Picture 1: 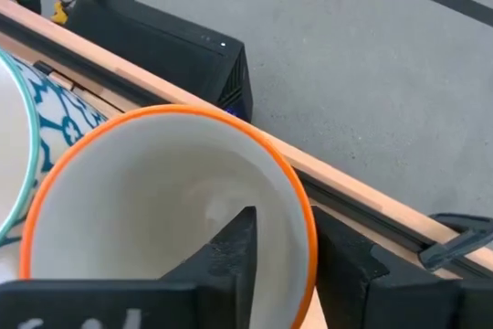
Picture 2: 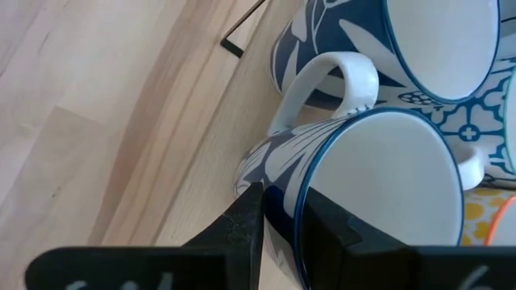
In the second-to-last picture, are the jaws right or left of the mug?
right
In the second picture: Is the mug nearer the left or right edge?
right
